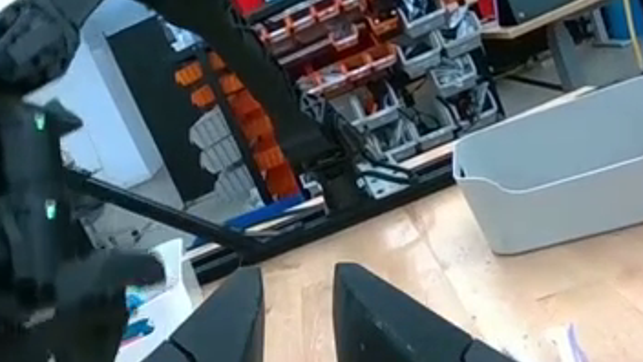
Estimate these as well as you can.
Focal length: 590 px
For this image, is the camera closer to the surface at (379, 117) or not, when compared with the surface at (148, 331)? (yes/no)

no

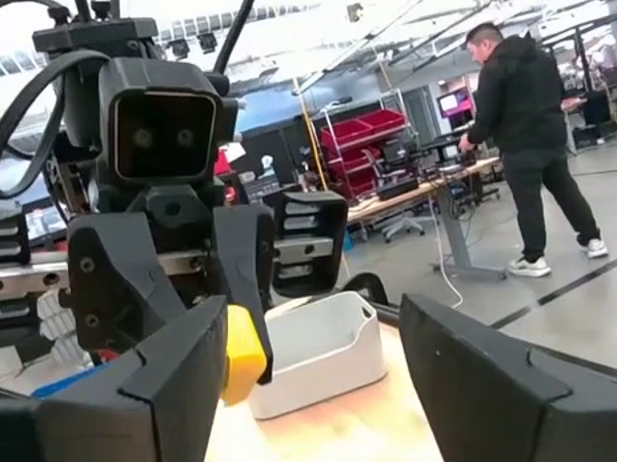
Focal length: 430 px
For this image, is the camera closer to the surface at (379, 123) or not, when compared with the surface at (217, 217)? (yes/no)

no

